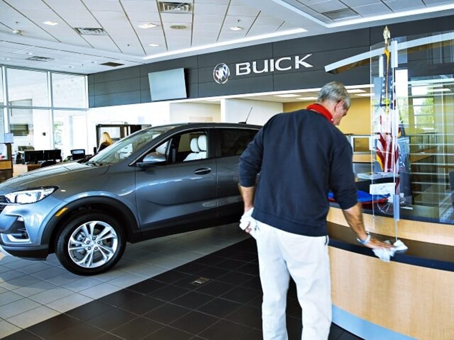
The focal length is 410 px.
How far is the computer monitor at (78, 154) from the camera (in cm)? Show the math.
Opposite edges: (71, 154), (85, 154)
Real size ≈ 36.4 cm
Size in pixels = 85 − 71 = 14 px
Distance from the camera = focal length × real size ÷ size in pixels = 410 × 36.4 ÷ 14 = 1066.0 cm
